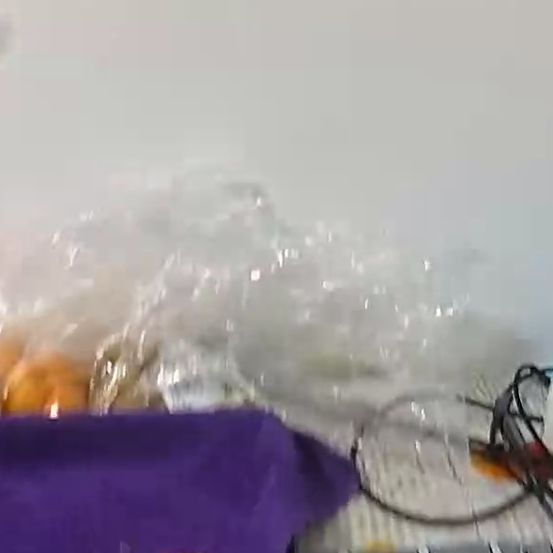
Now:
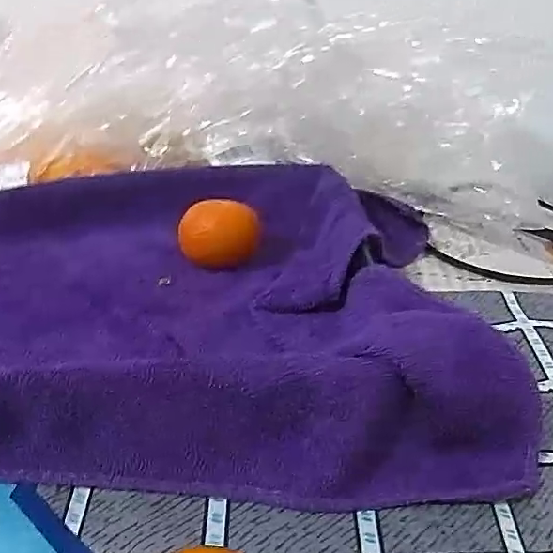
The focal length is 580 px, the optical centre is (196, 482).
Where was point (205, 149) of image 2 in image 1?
[158, 379]
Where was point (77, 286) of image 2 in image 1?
[49, 547]
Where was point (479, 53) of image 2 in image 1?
[422, 266]
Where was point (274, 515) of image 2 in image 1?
out of view
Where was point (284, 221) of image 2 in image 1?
[227, 472]
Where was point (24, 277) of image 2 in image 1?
[0, 525]
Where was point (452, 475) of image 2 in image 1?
out of view
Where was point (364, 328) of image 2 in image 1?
out of view
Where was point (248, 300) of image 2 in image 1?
out of view
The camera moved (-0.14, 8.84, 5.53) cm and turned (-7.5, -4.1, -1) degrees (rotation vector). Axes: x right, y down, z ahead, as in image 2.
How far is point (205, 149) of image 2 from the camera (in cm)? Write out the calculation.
Match in image 1: (158, 379)
Lens distortion: too large to triangulate
Estimated depth ~ 31.6 cm
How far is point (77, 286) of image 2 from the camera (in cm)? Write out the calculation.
Match in image 1: (49, 547)
Lens distortion: too large to triangulate
Estimated depth ~ 26.6 cm
